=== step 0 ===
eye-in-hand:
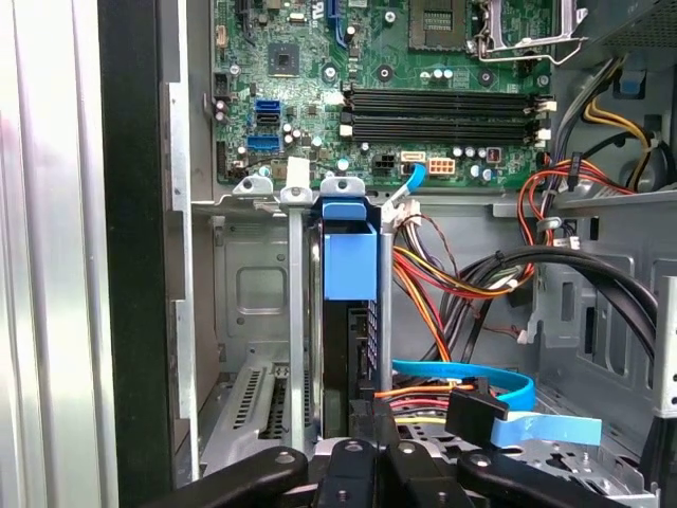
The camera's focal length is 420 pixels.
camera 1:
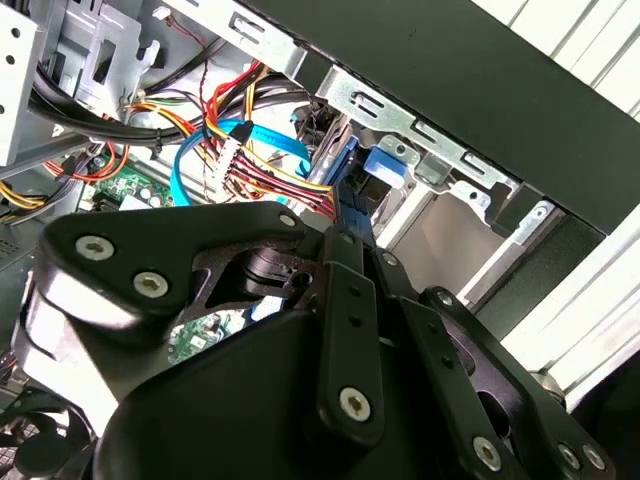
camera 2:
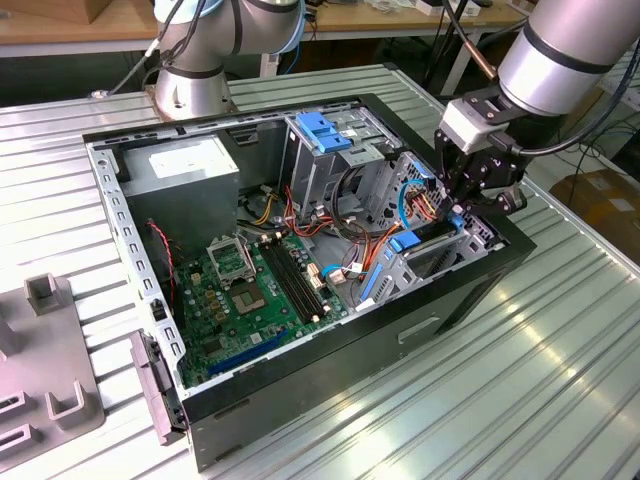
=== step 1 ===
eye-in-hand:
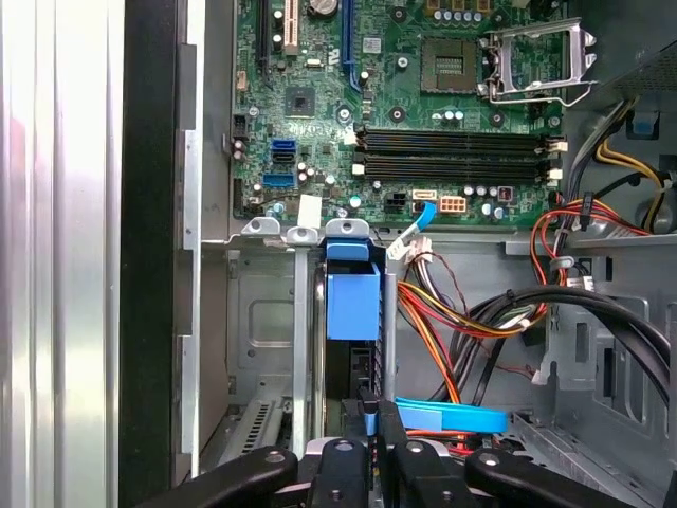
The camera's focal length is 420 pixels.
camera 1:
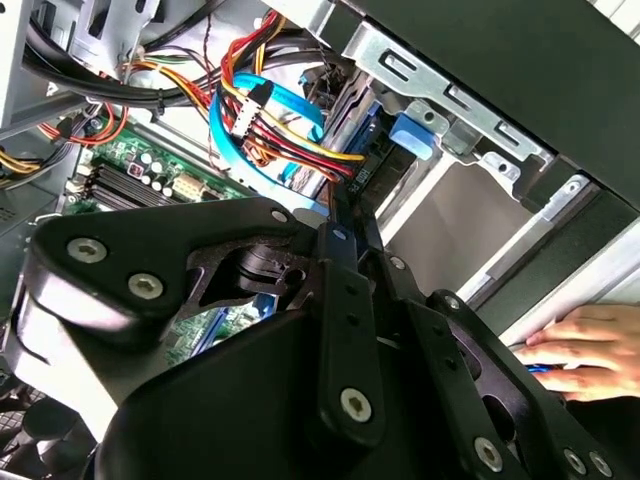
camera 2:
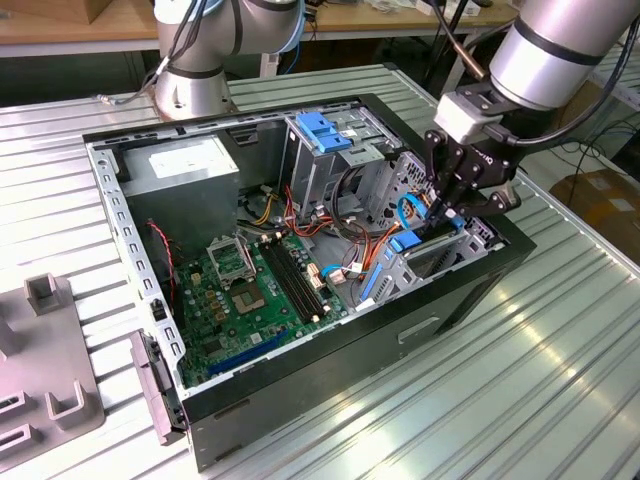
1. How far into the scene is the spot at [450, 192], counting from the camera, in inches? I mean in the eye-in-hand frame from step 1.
12.3 in
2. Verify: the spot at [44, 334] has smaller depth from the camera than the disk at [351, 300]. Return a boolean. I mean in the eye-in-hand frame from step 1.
false
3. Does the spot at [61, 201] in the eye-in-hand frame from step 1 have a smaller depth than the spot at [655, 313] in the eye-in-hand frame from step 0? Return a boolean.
false
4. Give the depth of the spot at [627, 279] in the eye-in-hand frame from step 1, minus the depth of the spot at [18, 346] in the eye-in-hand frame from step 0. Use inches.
-2.5 in
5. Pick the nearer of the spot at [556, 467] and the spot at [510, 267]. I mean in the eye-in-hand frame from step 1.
the spot at [556, 467]
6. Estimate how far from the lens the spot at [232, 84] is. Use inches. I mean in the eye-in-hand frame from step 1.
12.0 in
